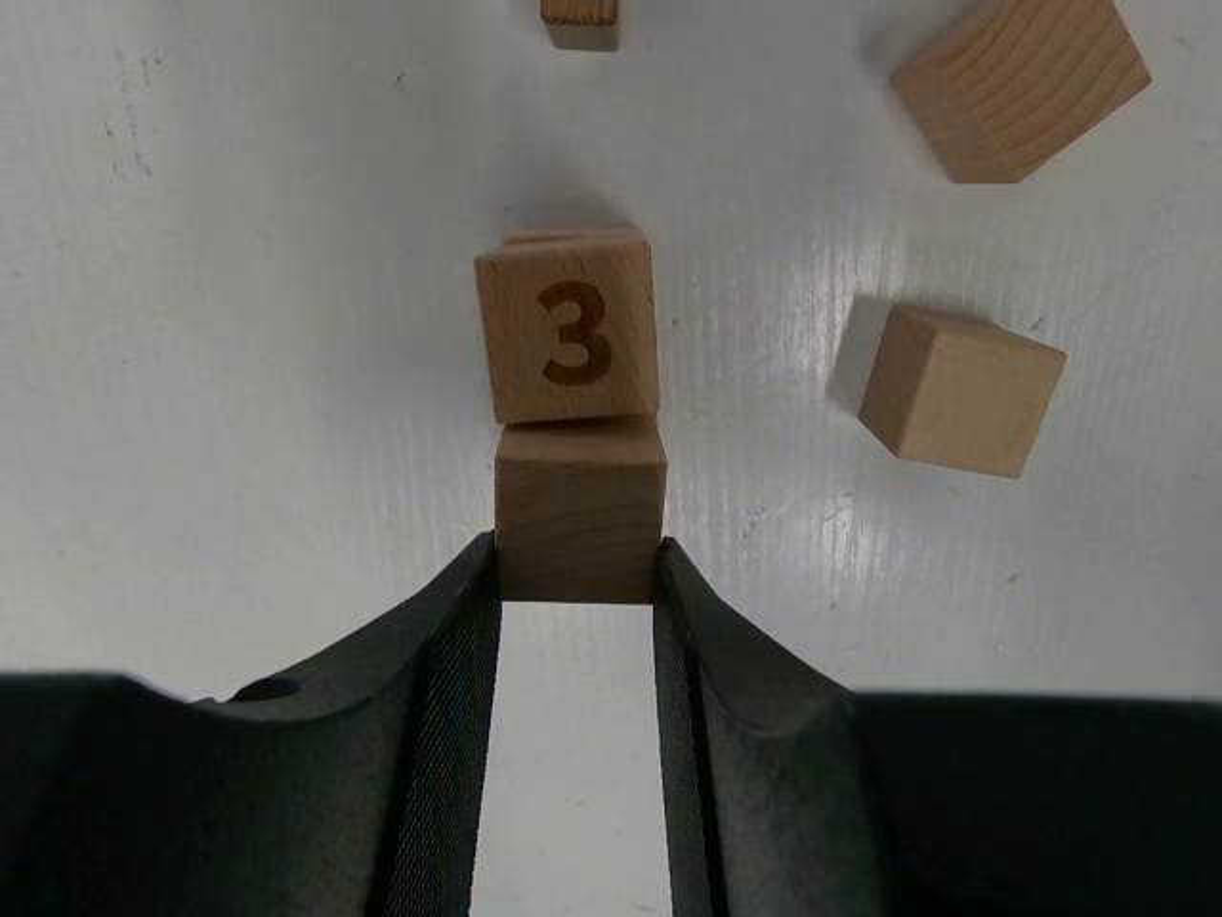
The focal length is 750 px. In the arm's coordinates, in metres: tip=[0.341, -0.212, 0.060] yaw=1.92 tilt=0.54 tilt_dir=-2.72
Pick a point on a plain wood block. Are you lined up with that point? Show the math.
Plain wood block: at (1003, 90)
Spot straight below the gripper: (578, 552)
Offset right in the picture ≈ 0.080 m
Offset up in the picture ≈ 0.087 m
Picture right, in the arm's axes = (cos(yaw), sin(yaw)) = (cos(1.92), sin(1.92)) = (-0.342, 0.940)
Picture up, in the arm's axes = (-sin(yaw), cos(yaw)) = (-0.940, -0.342)
Move = offset right * picture right + offset up * picture up = 0.080 * (-0.342, 0.940) + 0.087 * (-0.940, -0.342) = (-0.109, 0.045) m
New position = tip + move = (0.341, -0.212) + (-0.109, 0.045) = (0.232, -0.167) m
Length of the move = sqrt((-0.109)^2 + 0.045^2) = 0.118 m
Lined up (within 0.02 m)? 0.118 >= 0.02, so no
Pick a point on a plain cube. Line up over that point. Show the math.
Plain cube: at (583, 482)
Spot straight below the gripper: (578, 552)
Offset right in the picture ≈ 0.002 m
Offset up in the picture ≈ 0.020 m
Picture right, in the arm's axes = (cos(yaw), sin(yaw)) = (cos(1.92), sin(1.92)) = (-0.342, 0.940)
Picture up, in the arm's axes = (-sin(yaw), cos(yaw)) = (-0.940, -0.342)
Move = offset right * picture right + offset up * picture up = 0.002 * (-0.342, 0.940) + 0.020 * (-0.940, -0.342) = (-0.019, -0.005) m
New position = tip + move = (0.341, -0.212) + (-0.019, -0.005) = (0.322, -0.217) m
Length of the move = sqrt((-0.019)^2 + (-0.005)^2) = 0.01965 m
Lined up before the move (within 0.02 m)? 0.01965 < 0.02, so yes
